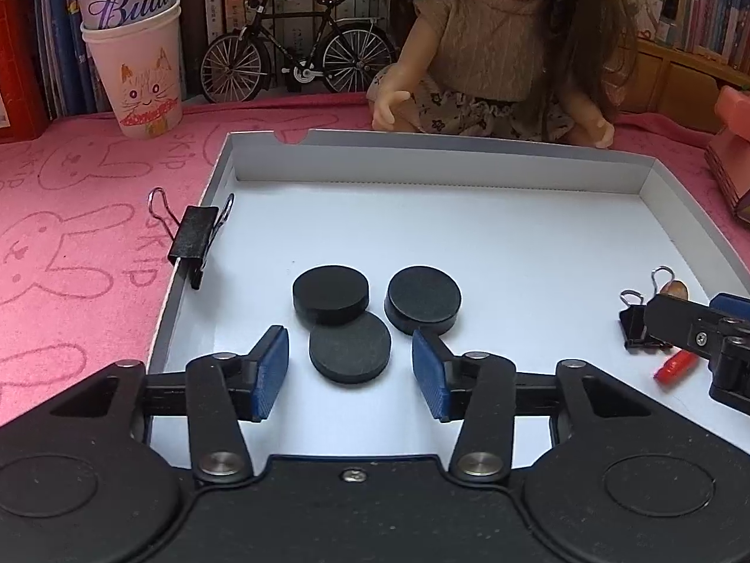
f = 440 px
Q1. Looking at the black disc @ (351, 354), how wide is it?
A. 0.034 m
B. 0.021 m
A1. A

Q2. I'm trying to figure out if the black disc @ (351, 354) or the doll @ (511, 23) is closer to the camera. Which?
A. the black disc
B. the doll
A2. A

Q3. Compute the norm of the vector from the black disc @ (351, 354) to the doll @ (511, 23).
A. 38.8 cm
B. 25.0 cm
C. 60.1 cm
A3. B

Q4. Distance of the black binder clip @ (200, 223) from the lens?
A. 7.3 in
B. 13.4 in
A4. A

